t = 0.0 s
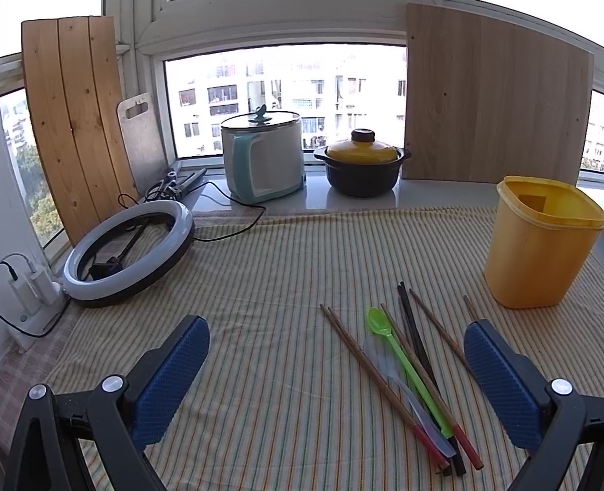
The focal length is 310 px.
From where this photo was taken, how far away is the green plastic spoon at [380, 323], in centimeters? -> around 32.5cm
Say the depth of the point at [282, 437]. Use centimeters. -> around 23.1cm
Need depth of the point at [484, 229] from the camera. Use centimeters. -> around 47.4cm
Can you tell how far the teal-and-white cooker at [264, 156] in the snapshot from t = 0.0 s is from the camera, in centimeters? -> around 54.6cm
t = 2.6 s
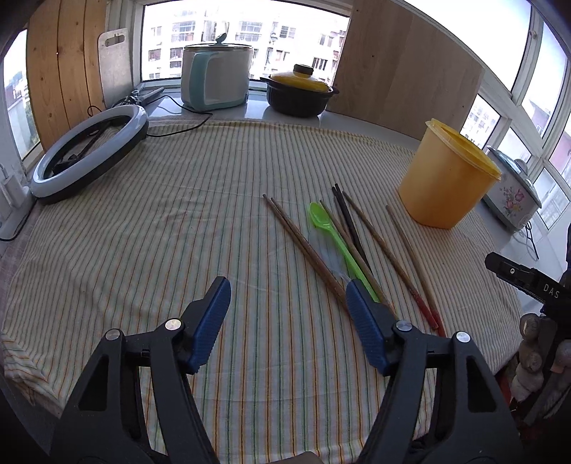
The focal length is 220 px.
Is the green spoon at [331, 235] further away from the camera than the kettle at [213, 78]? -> no
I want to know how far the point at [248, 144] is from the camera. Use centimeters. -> around 34.0cm
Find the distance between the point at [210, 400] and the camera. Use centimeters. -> around 11.8cm
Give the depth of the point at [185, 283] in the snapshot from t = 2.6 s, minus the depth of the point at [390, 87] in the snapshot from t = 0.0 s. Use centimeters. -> -49.2cm
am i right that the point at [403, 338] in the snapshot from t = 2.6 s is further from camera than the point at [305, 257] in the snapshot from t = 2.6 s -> no
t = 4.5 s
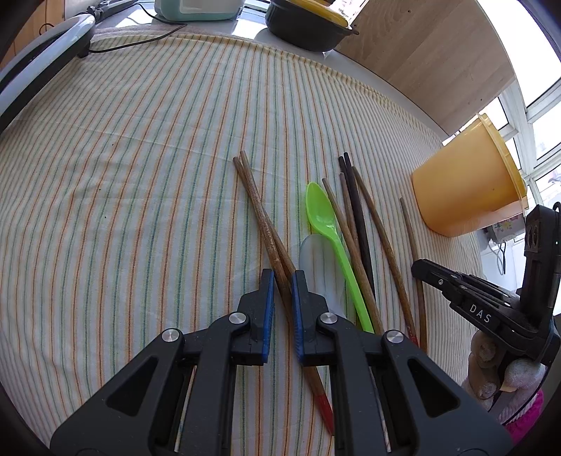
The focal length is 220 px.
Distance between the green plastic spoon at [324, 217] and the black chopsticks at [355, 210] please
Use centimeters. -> around 3.6cm
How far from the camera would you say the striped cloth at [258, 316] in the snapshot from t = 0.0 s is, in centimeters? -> around 35.4cm
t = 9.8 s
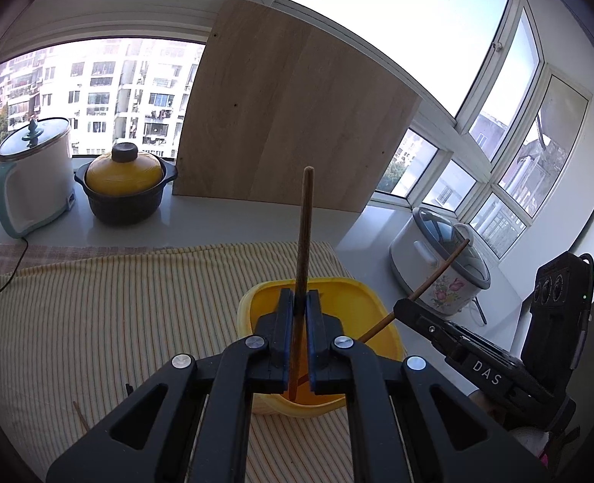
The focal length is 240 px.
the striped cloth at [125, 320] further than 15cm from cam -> yes
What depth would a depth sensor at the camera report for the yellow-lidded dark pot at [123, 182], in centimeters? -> around 28.4cm
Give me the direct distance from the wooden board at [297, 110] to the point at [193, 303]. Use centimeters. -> around 40.1cm
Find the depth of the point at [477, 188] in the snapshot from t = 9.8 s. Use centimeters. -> around 124.2cm
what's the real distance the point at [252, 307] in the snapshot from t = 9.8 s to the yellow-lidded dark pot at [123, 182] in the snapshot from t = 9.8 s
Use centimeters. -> around 29.1cm
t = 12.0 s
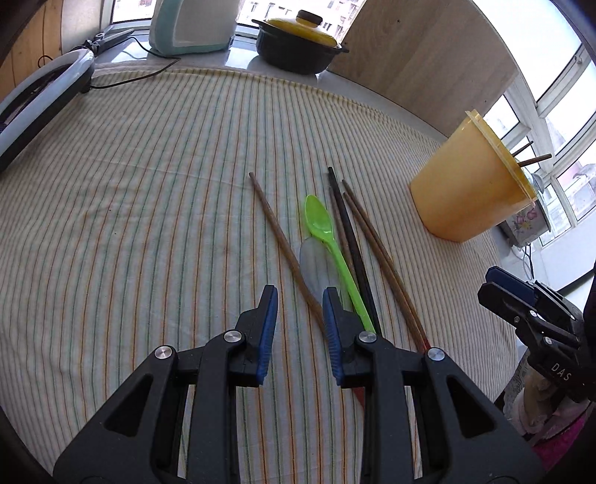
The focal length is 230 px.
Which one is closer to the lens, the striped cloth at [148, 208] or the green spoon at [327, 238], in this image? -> the striped cloth
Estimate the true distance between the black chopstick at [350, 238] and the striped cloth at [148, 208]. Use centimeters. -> around 15.9cm
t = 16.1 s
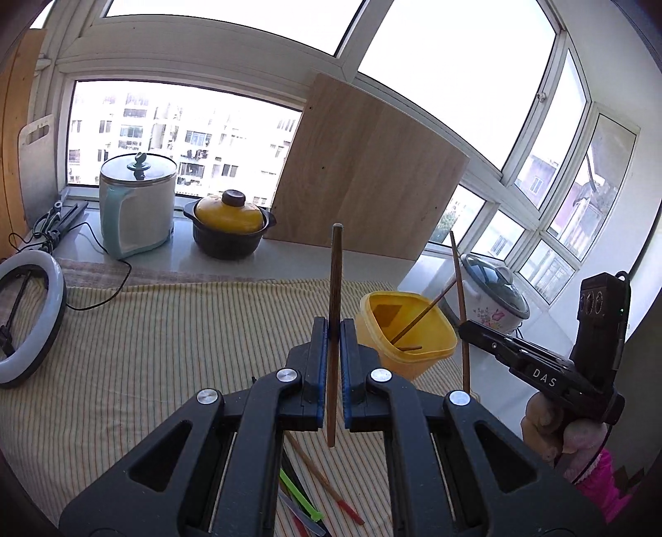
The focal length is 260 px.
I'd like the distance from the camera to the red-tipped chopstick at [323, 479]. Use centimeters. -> around 22.2cm
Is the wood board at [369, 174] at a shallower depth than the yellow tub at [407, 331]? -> no
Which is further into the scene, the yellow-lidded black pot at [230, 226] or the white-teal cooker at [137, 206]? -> the yellow-lidded black pot
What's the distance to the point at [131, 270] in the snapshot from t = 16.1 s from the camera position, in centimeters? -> around 34.9cm
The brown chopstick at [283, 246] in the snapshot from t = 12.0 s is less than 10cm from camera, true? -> no
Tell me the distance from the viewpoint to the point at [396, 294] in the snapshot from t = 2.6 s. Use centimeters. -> around 21.1cm
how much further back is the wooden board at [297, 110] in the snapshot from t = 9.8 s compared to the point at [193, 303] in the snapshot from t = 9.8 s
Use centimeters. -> around 13.3cm
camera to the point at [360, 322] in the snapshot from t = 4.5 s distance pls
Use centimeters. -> around 13.8cm
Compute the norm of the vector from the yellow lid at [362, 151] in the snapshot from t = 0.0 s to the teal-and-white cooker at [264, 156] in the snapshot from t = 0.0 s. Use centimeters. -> around 18.7cm
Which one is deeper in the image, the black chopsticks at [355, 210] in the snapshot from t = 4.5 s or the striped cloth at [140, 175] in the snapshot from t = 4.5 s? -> the black chopsticks
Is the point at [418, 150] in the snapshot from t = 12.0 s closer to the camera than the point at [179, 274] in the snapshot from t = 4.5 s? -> no
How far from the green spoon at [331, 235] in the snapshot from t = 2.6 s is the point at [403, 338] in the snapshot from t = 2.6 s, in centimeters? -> around 17.6cm
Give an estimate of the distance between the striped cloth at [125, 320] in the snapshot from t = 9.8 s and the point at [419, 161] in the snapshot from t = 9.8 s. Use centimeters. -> around 106.7cm
